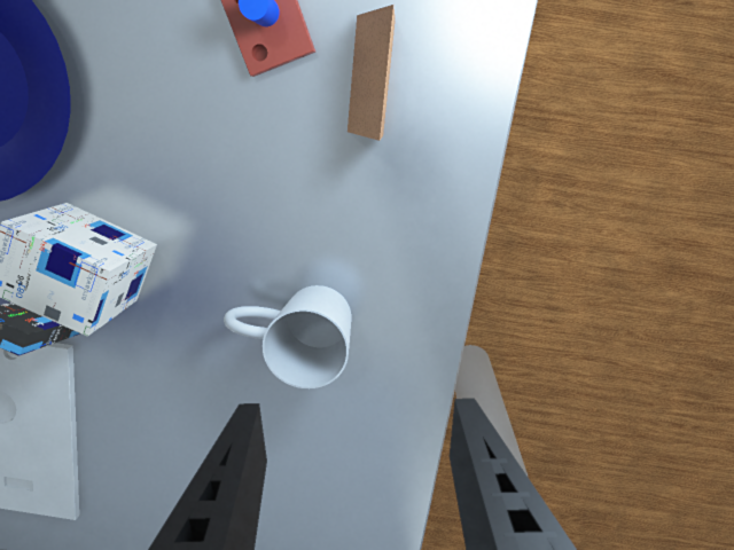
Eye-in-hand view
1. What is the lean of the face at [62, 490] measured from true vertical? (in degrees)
90
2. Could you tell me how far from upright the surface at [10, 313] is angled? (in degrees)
15
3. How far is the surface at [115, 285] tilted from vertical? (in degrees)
0
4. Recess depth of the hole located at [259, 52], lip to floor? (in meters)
0.008
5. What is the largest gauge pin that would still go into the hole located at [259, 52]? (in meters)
0.013
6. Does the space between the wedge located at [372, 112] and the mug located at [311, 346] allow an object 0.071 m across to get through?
yes
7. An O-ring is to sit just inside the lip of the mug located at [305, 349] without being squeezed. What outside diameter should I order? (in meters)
0.067
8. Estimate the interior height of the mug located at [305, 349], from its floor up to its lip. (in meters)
0.068
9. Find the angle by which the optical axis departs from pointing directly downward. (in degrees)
18
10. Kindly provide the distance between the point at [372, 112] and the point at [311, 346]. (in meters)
0.225
